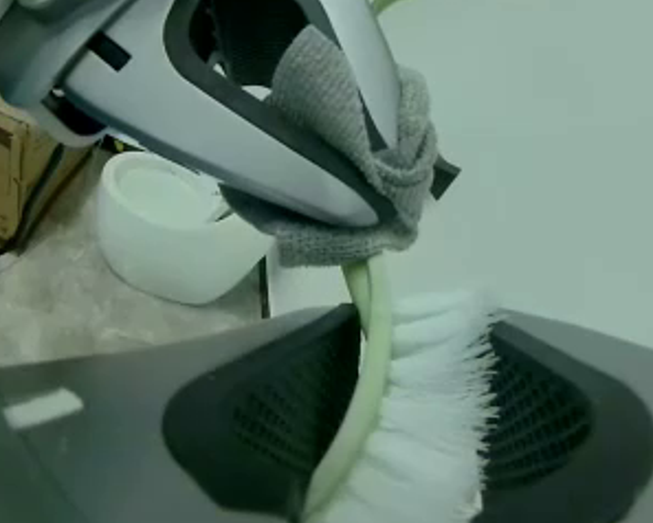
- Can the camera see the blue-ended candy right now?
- no
- the cloth at (363,141) further than 7 cm from cam
- yes
